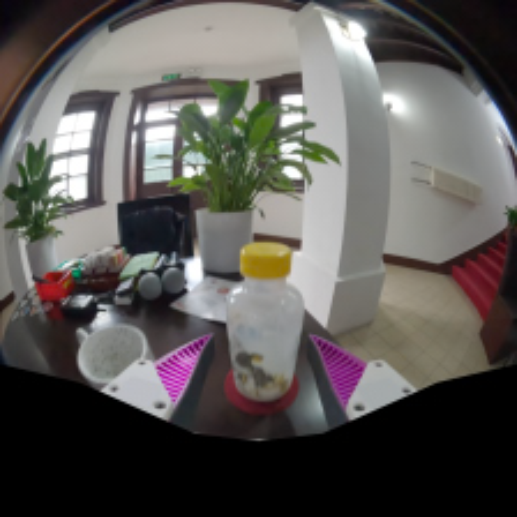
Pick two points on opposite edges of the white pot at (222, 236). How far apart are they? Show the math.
Real size ≈ 14.8 cm
Edges: (223, 213), (223, 271)
Size in the image = 271 - 213 = 58 px
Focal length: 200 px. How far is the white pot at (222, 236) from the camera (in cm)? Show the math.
Distance = focal length * real size / size in the image = 200 * 14.8 / 58 = 51.0 cm
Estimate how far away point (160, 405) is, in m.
0.06
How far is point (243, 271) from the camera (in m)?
0.15
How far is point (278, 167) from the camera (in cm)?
51.0
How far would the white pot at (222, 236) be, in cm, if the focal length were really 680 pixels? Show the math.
Distance = focal length * real size / size in the image = 680 * 14.8 / 58 = 173.5 cm
